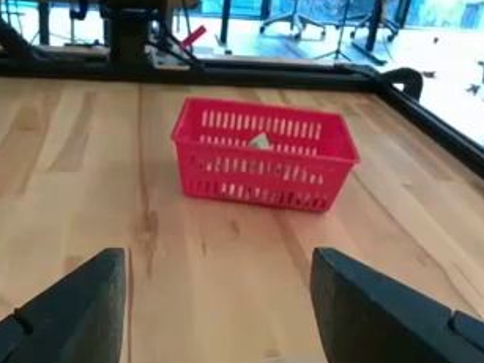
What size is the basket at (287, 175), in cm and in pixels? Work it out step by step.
Real size ≈ 13.9 cm
Edges: (176, 144), (353, 165)
Size in pixels = √((353 − 176)² + (165 − 144)²) = 178 px
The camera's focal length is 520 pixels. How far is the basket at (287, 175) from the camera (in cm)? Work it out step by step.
Depth = focal length × real size / size in pixels = 520 × 13.9 / 178 = 40.6 cm
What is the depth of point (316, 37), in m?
4.382
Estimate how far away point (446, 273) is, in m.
0.374
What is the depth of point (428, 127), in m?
0.625
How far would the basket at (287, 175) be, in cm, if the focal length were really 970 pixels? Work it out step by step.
Depth = focal length × real size / size in pixels = 970 × 13.9 / 178 = 75.7 cm
